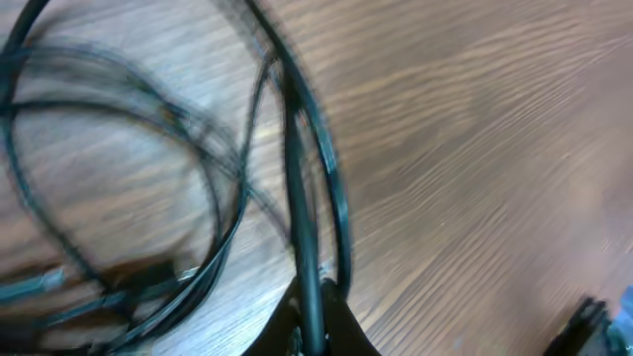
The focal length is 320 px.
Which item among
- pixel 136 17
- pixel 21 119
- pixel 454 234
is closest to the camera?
pixel 21 119

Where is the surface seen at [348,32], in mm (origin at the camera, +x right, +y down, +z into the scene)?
(24, -111, 243)

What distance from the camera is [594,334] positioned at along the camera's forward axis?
38.8cm

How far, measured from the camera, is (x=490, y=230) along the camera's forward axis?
12.97 inches

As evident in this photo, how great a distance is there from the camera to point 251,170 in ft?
0.687

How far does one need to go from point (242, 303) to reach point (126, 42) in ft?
0.556

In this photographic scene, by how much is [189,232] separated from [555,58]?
446 mm

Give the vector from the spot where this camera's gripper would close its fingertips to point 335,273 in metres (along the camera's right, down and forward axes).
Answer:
(0.015, 0.037, 0.146)

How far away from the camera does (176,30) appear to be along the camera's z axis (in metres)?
0.187

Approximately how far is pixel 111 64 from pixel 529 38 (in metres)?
0.406

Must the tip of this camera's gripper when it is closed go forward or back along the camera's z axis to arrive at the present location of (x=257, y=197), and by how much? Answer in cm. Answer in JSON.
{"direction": "forward", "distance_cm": 11.7}

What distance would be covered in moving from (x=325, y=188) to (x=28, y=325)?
0.180 meters

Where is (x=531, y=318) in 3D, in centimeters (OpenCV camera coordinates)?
(25.1, 16.4, 37.2)

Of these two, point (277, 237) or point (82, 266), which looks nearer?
point (82, 266)

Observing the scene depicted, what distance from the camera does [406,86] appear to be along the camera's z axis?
271 mm

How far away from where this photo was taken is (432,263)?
291mm

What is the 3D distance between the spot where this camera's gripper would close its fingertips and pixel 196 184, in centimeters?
12.6

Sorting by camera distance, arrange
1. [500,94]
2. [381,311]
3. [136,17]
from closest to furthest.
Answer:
[136,17]
[381,311]
[500,94]

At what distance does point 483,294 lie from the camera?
327 mm

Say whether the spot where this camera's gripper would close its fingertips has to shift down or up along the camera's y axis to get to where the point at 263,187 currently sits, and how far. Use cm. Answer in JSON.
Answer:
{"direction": "up", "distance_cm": 2.8}

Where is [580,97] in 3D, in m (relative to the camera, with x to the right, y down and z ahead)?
(0.340, -0.105, 0.411)

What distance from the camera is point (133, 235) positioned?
0.585 feet

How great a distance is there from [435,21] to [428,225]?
0.184 metres

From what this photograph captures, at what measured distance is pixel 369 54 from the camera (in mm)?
252

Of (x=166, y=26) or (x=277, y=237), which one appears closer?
(x=166, y=26)

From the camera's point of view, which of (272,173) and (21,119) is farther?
(272,173)

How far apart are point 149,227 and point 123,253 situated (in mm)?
19
